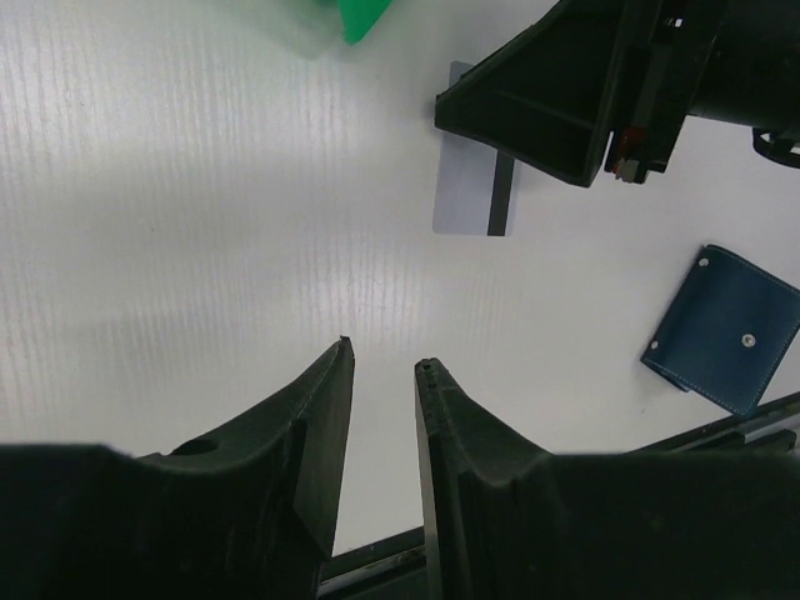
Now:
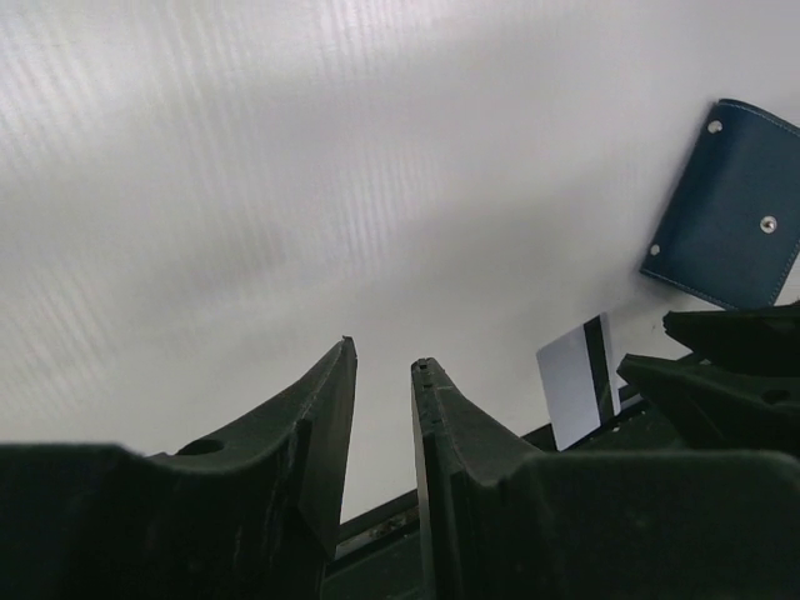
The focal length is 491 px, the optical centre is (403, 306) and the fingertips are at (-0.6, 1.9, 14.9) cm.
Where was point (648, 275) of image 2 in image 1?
[648, 364]
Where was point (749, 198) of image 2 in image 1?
[732, 318]
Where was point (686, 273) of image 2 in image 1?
[680, 367]
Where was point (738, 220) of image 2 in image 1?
[723, 333]
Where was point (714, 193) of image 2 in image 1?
[705, 310]
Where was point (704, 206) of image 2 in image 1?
[695, 319]
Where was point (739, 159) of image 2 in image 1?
[723, 289]
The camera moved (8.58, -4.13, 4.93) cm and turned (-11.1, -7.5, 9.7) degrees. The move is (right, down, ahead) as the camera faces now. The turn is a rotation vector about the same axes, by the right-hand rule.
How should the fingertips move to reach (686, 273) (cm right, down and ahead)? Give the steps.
Same point in image 1: (680, 367)
Lens distortion: small
Corrected for the turn = (680, 367) rotated by (11.1, 7.5, -9.7) degrees = (772, 215)
Disparity in x = 772 - 686 = 86 px
Pixels from centre = 772 - 403 = 369 px
Depth = (focal length × move right - pixels from centre × move ahead) / disparity = (491 × 8.58 - 369 × 4.93) / 86 = (4212.78 - 1819.17) / 86 = 2393.61 / 86 = 27.8 cm
Right of the camera ≈ 16.2 cm
Down from the camera ≈ -1.9 cm
Offset = (right, down, depth) - fingertips = (16.2, -1.9, 27.8) - (-0.6, 1.9, 14.9) = (16.8, -3.8, 12.9) cm
Would the fingertips close on that exact spot? no
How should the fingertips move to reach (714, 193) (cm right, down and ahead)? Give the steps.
Same point in image 1: (705, 310)
Lens distortion: small
Corrected for the turn = (705, 310) rotated by (11.1, 7.5, -9.7) degrees = (800, 146)
Disparity in x = 800 - 714 = 86 px
Pixels from centre = 800 - 403 = 397 px
Depth = (focal length × move right - pixels from centre × move ahead) / disparity = (491 × 8.58 - 397 × 4.93) / 86 = (4212.78 - 1957.21) / 86 = 2255.57 / 86 = 26.2 cm
Right of the camera ≈ 16.8 cm
Down from the camera ≈ -6.1 cm
Offset = (right, down, depth) - fingertips = (16.8, -6.1, 26.2) - (-0.6, 1.9, 14.9) = (17.4, -8.0, 11.3) cm
Would the fingertips close on that exact spot? no
